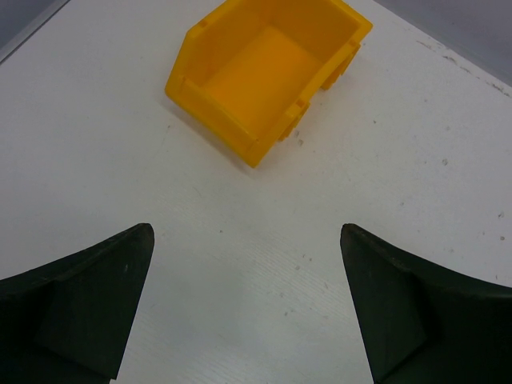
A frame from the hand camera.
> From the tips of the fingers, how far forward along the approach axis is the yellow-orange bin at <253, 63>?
For the fingertips to be even with the yellow-orange bin at <253, 63>, the arm must advance 10.9 inches.
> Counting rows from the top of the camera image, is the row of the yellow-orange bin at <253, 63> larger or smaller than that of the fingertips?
The row number is smaller for the yellow-orange bin at <253, 63>.
